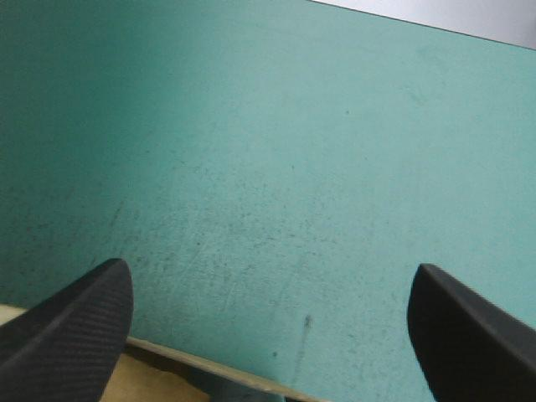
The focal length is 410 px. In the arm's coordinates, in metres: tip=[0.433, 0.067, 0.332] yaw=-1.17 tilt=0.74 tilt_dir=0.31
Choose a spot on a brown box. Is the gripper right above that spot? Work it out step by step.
Brown box: at (152, 381)
Going straight down, the gripper lands at: (241, 325)
Offset right in the image ≈ -0.069 m
Offset up in the image ≈ -0.042 m
Image right, in the arm's axes = (cos(yaw), sin(yaw)) = (cos(-1.17), sin(-1.17)) = (0.390, -0.921)
Image up, in the arm's axes = (-sin(yaw), cos(yaw)) = (0.921, 0.390)
Move = offset right × image right + offset up × image up = -0.069 × (0.390, -0.921) + (-0.042) × (0.921, 0.390) = (-0.066, 0.047) m
New position = tip + move = (0.433, 0.067) + (-0.066, 0.047) = (0.367, 0.114) m
Length of the move = √((-0.066)² + 0.047²) = 0.081 m
Lined up (within 0.02 m)? 0.081 ≥ 0.02, so no
